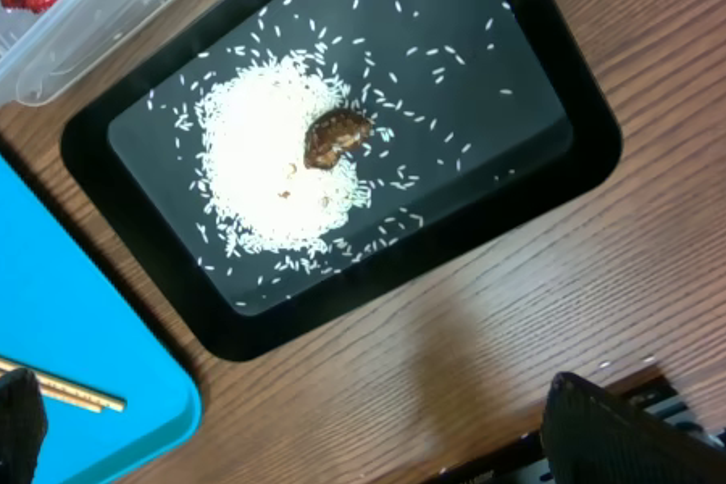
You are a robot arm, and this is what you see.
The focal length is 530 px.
the black tray at (544, 152) distance to camera ... 305 mm.
the black tray at (544, 152) left/right of gripper ... Right.
